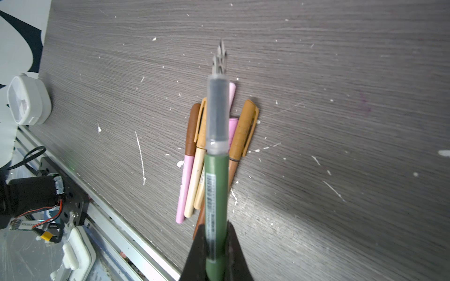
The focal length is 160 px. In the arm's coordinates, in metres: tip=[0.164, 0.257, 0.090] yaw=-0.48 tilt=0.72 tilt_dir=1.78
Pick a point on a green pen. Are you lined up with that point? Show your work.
Green pen: pixel (215, 190)
Going straight down, the gripper lands at: (250, 198)
Offset right in the image ≈ 0.013 m, ignoring height (the point only appears left of the landing spot because of the viewpoint)
Offset up in the image ≈ 0.028 m
Image right, in the arm's axes = (cos(yaw), sin(yaw)) = (cos(-0.48), sin(-0.48)) = (0.887, -0.462)
Image up, in the arm's axes = (-sin(yaw), cos(yaw)) = (0.462, 0.887)
Move = offset right × image right + offset up × image up = 0.013 × (0.887, -0.462) + 0.028 × (0.462, 0.887) = (0.024, 0.019) m
Goal = tip + move = (0.164, 0.257) + (0.024, 0.019) = (0.188, 0.276) m
Length of the move = √(0.024² + 0.019²) = 0.031 m
Lined up (within 0.02 m)? 0.031 ≥ 0.02, so no
